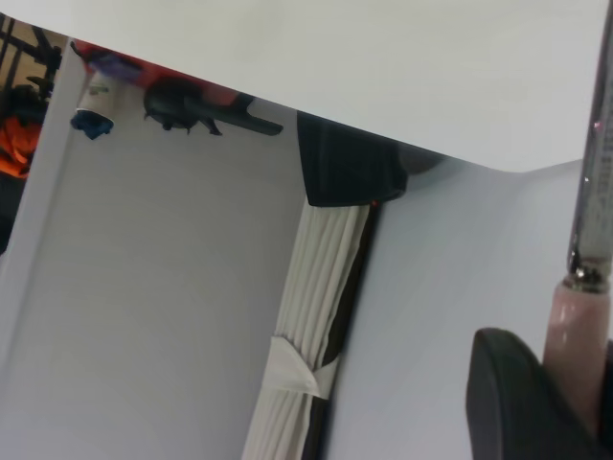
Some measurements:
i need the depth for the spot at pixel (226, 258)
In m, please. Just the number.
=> 1.53
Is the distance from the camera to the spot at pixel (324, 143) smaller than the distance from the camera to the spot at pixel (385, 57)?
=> No.
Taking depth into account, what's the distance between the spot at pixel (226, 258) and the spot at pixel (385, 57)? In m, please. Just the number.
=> 1.10
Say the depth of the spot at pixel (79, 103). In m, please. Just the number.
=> 1.43
